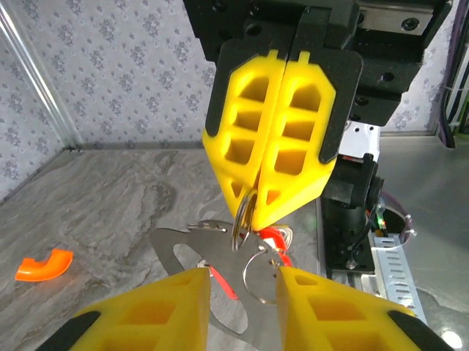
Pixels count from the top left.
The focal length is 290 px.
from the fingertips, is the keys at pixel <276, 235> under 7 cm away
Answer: yep
